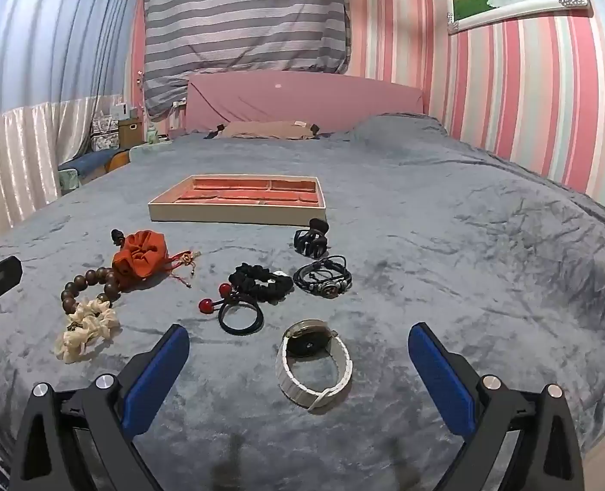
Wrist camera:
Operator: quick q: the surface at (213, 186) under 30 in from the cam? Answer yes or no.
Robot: Yes
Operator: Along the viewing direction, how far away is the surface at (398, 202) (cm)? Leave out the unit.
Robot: 61.5
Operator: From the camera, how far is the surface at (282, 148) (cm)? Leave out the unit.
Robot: 125.2
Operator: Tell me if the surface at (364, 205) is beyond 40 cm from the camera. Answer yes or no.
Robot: Yes
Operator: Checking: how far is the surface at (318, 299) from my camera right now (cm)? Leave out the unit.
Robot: 30.0
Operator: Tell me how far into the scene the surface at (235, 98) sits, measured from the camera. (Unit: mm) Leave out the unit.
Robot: 1876
